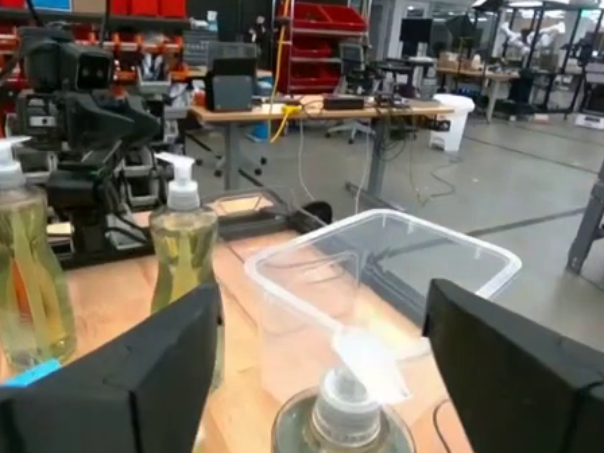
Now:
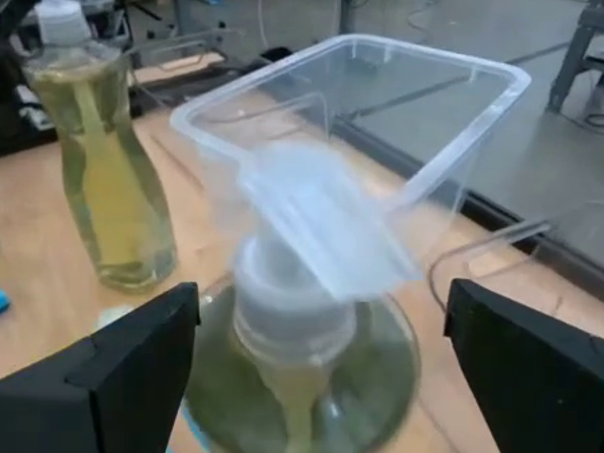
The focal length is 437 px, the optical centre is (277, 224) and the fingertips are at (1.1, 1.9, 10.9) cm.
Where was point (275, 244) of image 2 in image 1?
[344, 375]
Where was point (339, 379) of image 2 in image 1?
out of view
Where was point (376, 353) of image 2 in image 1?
[387, 445]
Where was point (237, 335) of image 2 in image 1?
[313, 423]
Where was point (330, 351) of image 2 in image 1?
[365, 440]
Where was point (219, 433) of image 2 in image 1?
out of view
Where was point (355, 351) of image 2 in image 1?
[378, 443]
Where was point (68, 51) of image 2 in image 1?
[182, 214]
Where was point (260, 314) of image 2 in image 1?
[330, 413]
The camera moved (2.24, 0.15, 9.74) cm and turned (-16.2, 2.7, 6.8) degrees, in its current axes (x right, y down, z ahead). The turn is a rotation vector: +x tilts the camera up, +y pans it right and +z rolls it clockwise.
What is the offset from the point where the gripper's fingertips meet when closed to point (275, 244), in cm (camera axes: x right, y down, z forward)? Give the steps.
In image 1: (344, 375)
Lens distortion: small
Corrected for the turn = (344, 375) rotated by (16.2, -2.7, -6.8) degrees = (329, 238)
Parallax in x = 329 - 275 = 54 px
Pixels from centre = 329 - 277 = 52 px
Depth = (focal length * move right - pixels from centre * move ahead) / parallax = (437 * 2.24 - 52 * 9.74) / 54 = (978.88 - 506.48) / 54 = 472.4 / 54 = 8.7 cm
Right of the camera = (x - centre x) * depth / focal length = (275 - 277) * 8.7 / 437 = 0.0 cm
Down from the camera = (y - centre y) * depth / focal length = (244 - 224) * 8.7 / 437 = 0.4 cm
Offset = (right, down, depth) - fingertips = (0.0, 0.4, 8.7) - (1.1, 1.9, 10.9) = (-1.1, -1.5, -2.2) cm
Would closing now pinch that exact spot? no
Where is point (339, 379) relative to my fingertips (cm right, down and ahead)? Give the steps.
In image 1: out of view, so can't triangulate
Estimated depth: about 10.3 cm
Right of the camera = (x - centre x) * depth / focal length = (339 - 277) * 10.3 / 437 = 1.5 cm
Down from the camera = (y - centre y) * depth / focal length = (379 - 224) * 10.3 / 437 = 3.7 cm
Offset = (right, down, depth) - fingertips = (1.5, 3.7, 10.3) - (1.1, 1.9, 10.9) = (0.4, 1.8, -0.6) cm
Would closing now pinch that exact spot? maybe
